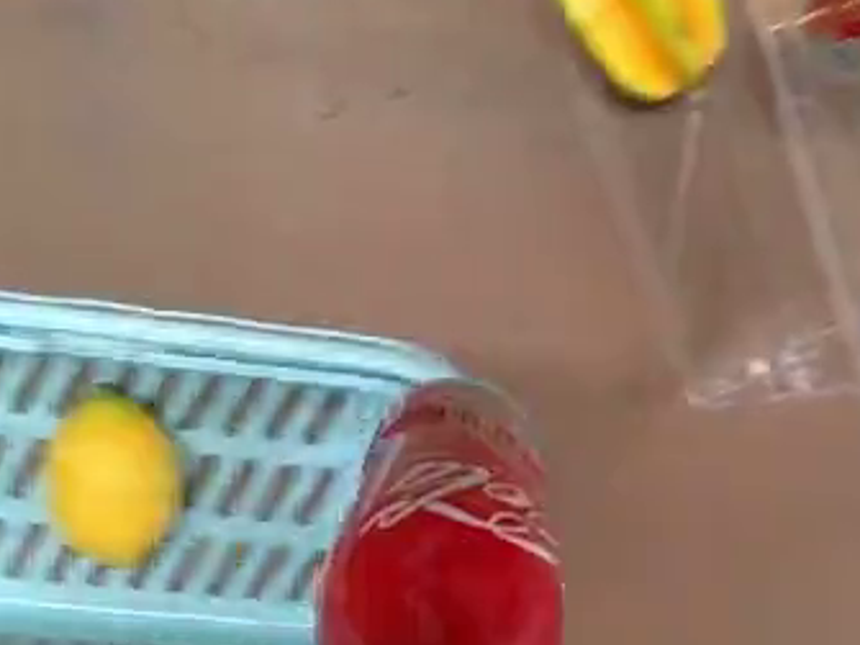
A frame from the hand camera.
Is there more horizontal room between the yellow fruit at pixel [114, 463] and the left edge of the photo than between it and the right edge?
Answer:
No.
Suppose the photo fades out column by column, beginning on the right. Is the yellow fruit at pixel [114, 463] gone before the middle of the picture?
Answer:
No.
